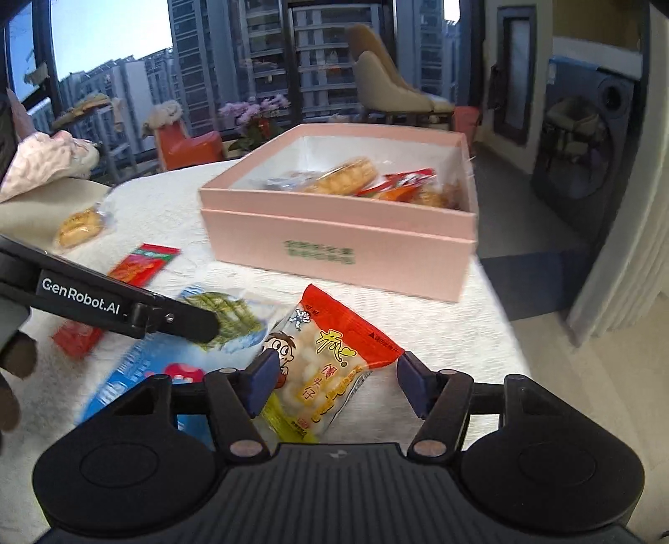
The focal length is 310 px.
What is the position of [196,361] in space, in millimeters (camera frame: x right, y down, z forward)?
(-84, 45, 164)

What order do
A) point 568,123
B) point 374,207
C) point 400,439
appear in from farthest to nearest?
point 568,123 > point 374,207 > point 400,439

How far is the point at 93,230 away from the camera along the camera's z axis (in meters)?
0.310

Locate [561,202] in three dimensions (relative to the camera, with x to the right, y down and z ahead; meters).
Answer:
(1.149, -0.423, 1.292)

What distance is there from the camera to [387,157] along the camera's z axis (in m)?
0.342

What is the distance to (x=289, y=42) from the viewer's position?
1.615 metres

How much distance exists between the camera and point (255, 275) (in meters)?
0.239

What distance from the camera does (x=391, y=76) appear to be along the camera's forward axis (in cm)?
133.8

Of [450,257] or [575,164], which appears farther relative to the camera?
[575,164]

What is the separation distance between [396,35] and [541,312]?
1.954 metres

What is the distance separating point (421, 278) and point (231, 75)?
2385mm

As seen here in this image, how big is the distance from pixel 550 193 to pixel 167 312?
5.921 ft

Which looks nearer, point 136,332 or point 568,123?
point 136,332

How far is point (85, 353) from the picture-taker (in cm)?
17.5

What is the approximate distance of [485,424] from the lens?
5.41 inches

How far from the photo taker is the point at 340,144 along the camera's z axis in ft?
1.149

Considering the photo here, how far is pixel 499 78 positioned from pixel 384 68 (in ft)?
3.138
